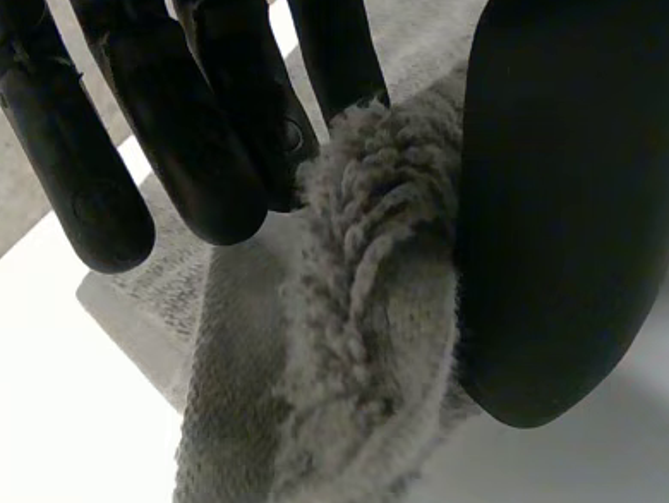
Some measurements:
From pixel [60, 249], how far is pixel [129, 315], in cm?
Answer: ~24.1 cm
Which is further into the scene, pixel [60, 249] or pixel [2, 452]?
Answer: The more distant is pixel [60, 249].
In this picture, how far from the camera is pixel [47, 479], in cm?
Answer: The camera is 27.3 cm from pixel [47, 479].
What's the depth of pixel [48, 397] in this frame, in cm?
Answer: 32.2 cm or so.
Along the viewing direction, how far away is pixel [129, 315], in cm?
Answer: Its depth is about 29.1 cm.
